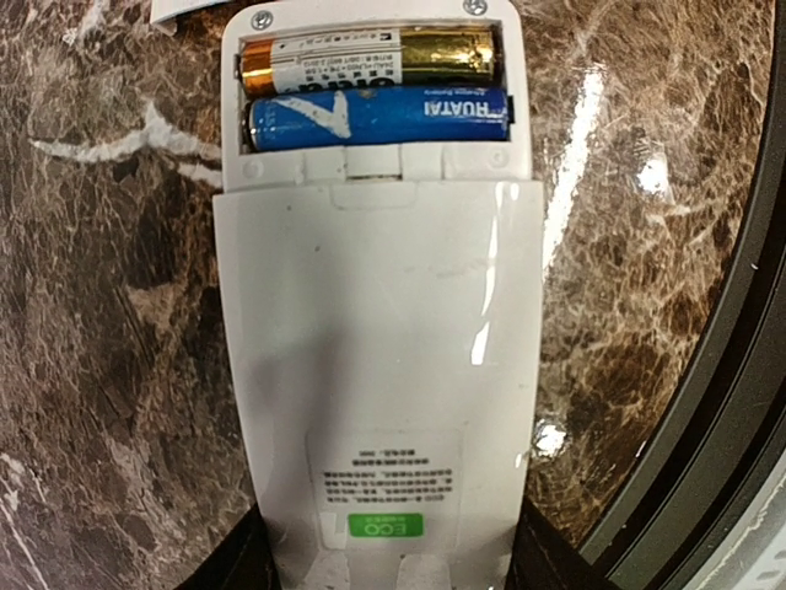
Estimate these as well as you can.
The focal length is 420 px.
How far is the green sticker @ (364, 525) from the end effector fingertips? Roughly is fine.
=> 2 centimetres
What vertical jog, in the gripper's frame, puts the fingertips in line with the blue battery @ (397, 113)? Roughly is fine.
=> 9 centimetres up
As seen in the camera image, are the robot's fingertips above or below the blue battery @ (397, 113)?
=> below
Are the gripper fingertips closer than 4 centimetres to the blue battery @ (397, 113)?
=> no
